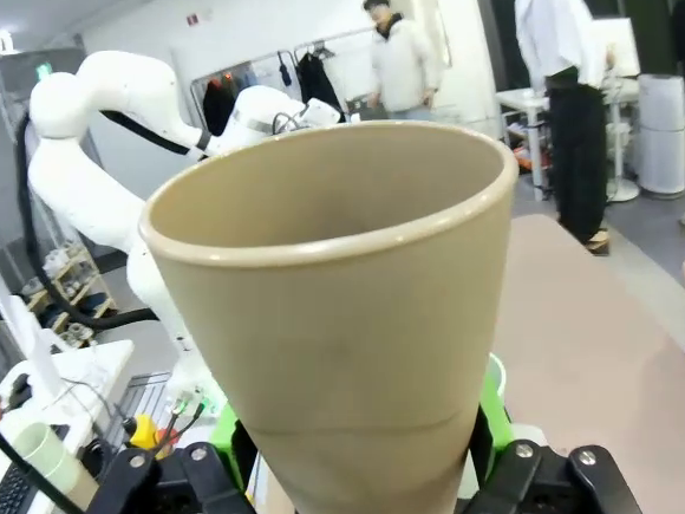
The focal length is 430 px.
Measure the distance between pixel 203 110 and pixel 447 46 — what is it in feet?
7.718

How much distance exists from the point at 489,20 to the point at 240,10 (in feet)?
7.666

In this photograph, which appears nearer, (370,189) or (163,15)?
(370,189)

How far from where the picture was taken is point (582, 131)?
188.0 cm

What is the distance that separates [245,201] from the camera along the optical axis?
0.393ft

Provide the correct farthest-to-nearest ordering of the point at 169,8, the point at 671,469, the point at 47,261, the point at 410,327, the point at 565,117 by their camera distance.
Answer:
the point at 169,8 > the point at 47,261 > the point at 565,117 > the point at 671,469 > the point at 410,327

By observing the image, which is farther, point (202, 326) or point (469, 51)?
point (469, 51)

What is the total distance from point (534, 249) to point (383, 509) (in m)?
0.774

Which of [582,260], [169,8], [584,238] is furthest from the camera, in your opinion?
[169,8]

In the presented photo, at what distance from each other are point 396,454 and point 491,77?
4.388 meters

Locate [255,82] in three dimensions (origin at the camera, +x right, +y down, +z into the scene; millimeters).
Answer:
(-806, -1608, 3681)

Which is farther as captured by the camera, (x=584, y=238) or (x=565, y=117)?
(x=584, y=238)

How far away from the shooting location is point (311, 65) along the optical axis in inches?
138.62

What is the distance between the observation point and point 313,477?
3.83 inches

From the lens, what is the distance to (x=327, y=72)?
369.0 cm

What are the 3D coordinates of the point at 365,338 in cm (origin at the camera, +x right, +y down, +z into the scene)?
(0.4, 1.3, 6.7)

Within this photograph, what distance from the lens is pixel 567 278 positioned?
0.675 m

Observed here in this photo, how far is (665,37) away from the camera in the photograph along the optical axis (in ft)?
10.814

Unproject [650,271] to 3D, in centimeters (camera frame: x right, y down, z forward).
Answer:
(162.4, 6.3, 186.3)

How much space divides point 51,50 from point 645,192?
531.0cm

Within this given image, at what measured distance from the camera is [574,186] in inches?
80.83

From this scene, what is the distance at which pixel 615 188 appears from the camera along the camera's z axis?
8.609ft

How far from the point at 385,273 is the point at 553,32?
224.4 cm
